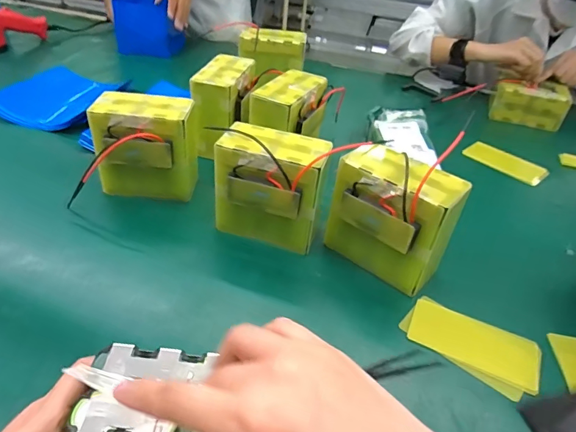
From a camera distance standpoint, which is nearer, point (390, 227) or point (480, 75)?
point (390, 227)

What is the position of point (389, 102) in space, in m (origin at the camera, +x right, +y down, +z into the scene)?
(0.257, -0.291, 1.122)

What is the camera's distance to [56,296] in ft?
1.677

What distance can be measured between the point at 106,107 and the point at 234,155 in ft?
0.704

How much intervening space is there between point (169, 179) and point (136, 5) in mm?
746

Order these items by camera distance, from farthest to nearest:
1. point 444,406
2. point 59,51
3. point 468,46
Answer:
1. point 59,51
2. point 468,46
3. point 444,406

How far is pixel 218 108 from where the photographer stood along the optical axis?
71.5 cm

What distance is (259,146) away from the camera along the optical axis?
0.536m

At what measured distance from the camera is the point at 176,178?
65.9 cm

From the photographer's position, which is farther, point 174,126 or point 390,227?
point 174,126

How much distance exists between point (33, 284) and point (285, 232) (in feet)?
1.093

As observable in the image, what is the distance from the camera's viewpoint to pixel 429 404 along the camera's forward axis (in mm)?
447

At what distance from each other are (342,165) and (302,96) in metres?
0.196

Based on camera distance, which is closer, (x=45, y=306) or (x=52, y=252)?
(x=45, y=306)

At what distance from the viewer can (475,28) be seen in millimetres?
1098

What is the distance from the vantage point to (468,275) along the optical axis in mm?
843

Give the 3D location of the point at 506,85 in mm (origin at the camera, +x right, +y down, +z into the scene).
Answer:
(468, -283, 967)

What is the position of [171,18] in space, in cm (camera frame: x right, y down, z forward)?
(-30.1, -51.2, 109.5)

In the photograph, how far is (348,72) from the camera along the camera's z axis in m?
1.235

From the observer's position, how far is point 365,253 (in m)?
0.572

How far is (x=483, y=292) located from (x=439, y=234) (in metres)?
0.378

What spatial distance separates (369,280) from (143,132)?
1.239ft

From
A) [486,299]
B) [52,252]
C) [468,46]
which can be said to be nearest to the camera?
[52,252]
